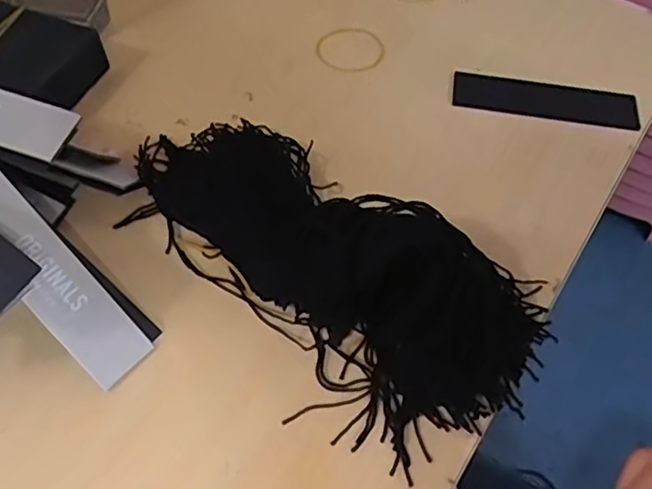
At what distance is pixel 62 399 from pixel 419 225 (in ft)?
0.640

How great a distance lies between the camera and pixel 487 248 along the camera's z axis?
0.360 m

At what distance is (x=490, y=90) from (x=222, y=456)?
0.299 m

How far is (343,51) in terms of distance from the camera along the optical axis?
455 millimetres

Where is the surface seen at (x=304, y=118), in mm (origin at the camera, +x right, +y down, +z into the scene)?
(-14, -84, 411)

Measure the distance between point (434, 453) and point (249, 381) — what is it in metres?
0.096

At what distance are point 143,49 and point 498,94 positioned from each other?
0.257 m

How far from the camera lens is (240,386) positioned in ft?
1.007

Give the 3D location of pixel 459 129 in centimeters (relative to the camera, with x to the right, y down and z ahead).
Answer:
(9.0, -7.7, 41.5)

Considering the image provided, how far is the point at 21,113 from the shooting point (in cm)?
31.1

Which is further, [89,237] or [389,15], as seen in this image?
[389,15]

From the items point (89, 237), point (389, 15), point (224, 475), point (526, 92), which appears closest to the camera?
point (224, 475)

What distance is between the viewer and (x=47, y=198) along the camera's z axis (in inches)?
14.00

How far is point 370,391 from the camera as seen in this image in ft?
1.000

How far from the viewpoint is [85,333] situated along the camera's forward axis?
0.301m

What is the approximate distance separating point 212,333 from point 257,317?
0.082 ft

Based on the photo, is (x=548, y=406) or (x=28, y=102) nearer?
(x=28, y=102)

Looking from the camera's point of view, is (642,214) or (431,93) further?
(642,214)

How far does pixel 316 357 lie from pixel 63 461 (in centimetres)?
12.7

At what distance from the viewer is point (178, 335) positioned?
32.2 cm

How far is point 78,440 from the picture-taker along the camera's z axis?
0.288 meters

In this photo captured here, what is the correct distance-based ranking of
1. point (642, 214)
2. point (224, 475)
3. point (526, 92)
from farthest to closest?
point (642, 214), point (526, 92), point (224, 475)

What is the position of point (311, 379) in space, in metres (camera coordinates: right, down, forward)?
(-0.007, 0.068, 0.309)
